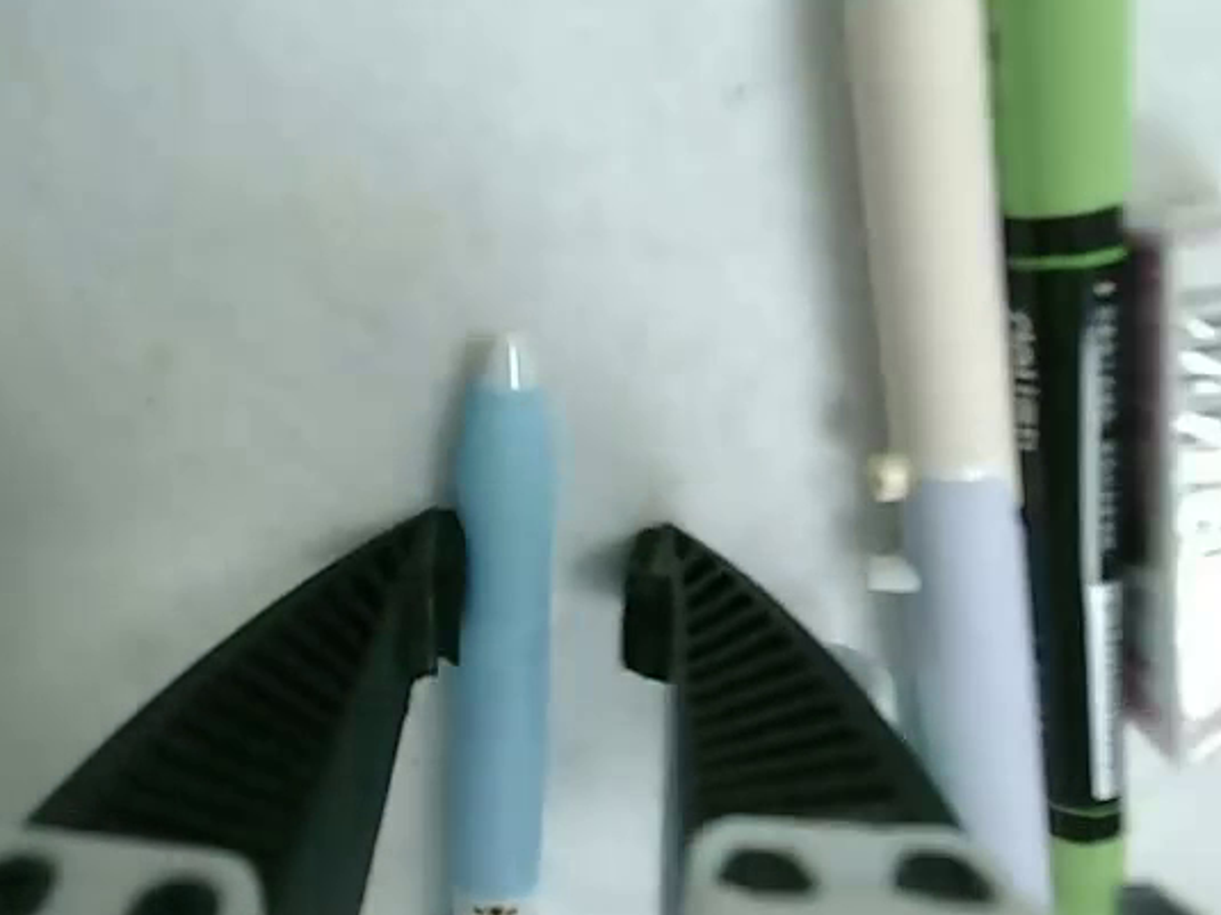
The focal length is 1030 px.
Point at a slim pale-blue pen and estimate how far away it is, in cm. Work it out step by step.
Location: (503, 551)
Endpoints: (459, 646), (548, 648)
Size in the image = √((548 − 459)² + (648 − 646)²) = 89 px
Actual size ≈ 1.2 cm
Distance from the camera = focal length × actual size / size in the image = 1030 × 1.2 / 89 = 13.9 cm
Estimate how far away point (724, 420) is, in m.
0.129
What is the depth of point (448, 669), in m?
0.143
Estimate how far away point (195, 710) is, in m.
0.100
